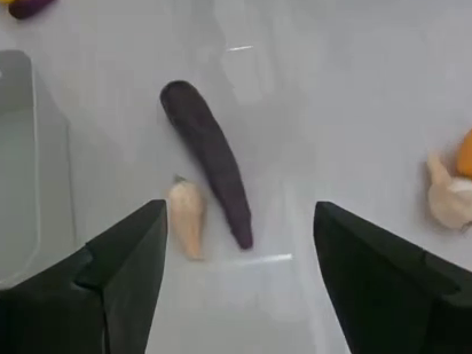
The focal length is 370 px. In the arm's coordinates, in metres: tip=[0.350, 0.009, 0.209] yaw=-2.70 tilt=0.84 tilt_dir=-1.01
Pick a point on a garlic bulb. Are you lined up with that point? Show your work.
Garlic bulb: pixel (461, 203)
Spot straight below the gripper: (255, 293)
Gap right in the picture ≈ 0.160 m
Gap up in the picture ≈ 0.060 m
Picture right, in the arm's axes = (cos(yaw), sin(yaw)) = (cos(-2.70), sin(-2.70)) = (-0.904, -0.427)
Picture up, in the arm's axes = (-sin(yaw), cos(yaw)) = (0.427, -0.904)
Move = gap right · picture right + gap up · picture up = 0.160 · (-0.904, -0.427) + 0.060 · (0.427, -0.904) = (-0.119, -0.123) m
New position = tip + move = (0.350, 0.009) + (-0.119, -0.123) = (0.231, -0.114) m
Length of the move = √((-0.119)² + (-0.123)²) = 0.171 m
Lined up (within 0.02 m)? 0.171 ≥ 0.02, so no
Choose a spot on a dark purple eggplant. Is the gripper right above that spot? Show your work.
Dark purple eggplant: pixel (190, 117)
Spot straight below the gripper: (255, 293)
Gap right in the picture ≈ -0.048 m
Gap up in the picture ≈ 0.143 m
Picture right, in the arm's axes = (cos(yaw), sin(yaw)) = (cos(-2.70), sin(-2.70)) = (-0.904, -0.427)
Picture up, in the arm's axes = (-sin(yaw), cos(yaw)) = (0.427, -0.904)
Move = gap right · picture right + gap up · picture up = -0.048 · (-0.904, -0.427) + 0.143 · (0.427, -0.904) = (0.104, -0.109) m
New position = tip + move = (0.350, 0.009) + (0.104, -0.109) = (0.454, -0.100) m
Length of the move = √(0.104² + (-0.109)²) = 0.151 m
Lined up (within 0.02 m)? 0.151 ≥ 0.02, so no
